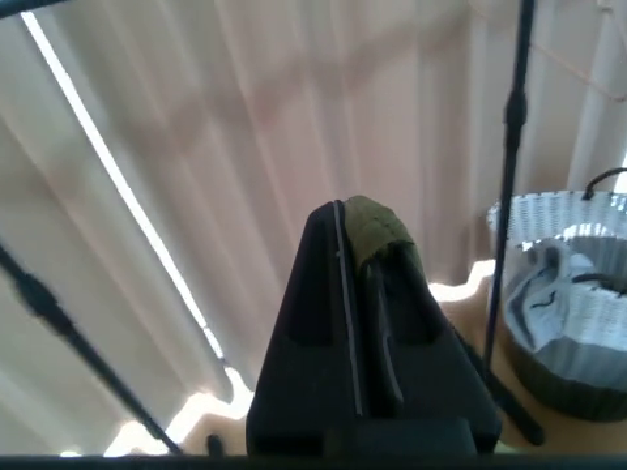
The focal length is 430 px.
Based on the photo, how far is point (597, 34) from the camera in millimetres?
1005

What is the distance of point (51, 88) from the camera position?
614mm

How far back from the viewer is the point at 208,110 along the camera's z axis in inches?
28.59

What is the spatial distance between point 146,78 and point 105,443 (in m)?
1.016

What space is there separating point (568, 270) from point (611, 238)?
381mm

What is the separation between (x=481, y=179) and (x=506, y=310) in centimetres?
42.4

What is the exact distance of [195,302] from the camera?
966 millimetres

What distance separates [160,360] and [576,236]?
3.588 feet

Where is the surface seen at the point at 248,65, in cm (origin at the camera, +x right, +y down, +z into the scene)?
(-11.7, -30.3, 75.6)

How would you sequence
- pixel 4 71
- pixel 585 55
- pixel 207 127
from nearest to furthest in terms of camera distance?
pixel 4 71
pixel 207 127
pixel 585 55

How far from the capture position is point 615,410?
965 millimetres

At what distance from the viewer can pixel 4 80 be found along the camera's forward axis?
611 millimetres

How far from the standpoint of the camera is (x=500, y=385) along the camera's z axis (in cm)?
110.2

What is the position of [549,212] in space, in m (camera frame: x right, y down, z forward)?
(0.562, -0.055, 1.009)

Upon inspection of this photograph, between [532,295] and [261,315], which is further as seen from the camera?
[261,315]

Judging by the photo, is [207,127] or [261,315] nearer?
[207,127]

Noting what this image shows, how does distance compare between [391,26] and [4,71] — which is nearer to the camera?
[4,71]

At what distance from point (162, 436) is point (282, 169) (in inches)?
22.11

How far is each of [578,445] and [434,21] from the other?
1.006 meters

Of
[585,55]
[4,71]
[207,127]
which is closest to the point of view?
[4,71]

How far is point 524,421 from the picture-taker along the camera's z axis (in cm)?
103.2

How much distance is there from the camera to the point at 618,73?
1.108 metres

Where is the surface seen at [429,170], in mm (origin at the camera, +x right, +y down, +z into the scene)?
(283, -161, 1046)
